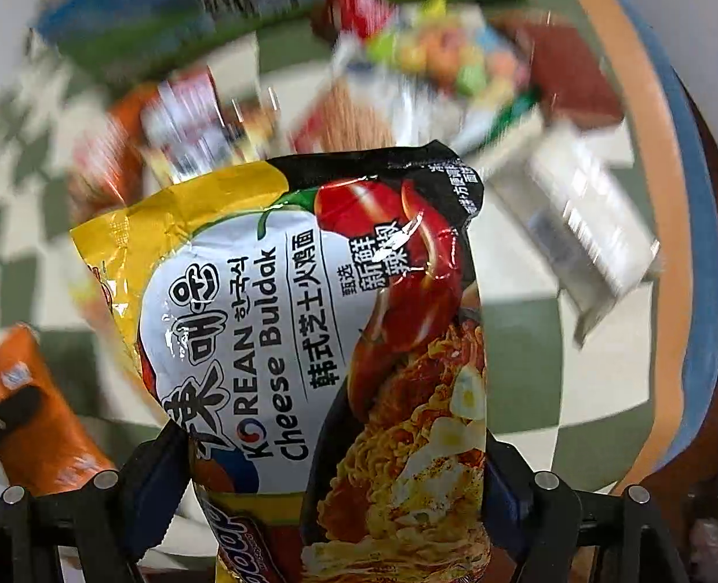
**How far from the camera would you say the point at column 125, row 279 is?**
7.8 cm

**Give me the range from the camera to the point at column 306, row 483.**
7.3 cm

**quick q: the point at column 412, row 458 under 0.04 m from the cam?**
no

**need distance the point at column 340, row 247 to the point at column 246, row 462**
5.3 cm

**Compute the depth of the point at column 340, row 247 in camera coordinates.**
7.6 cm

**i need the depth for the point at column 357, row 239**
7.7 cm

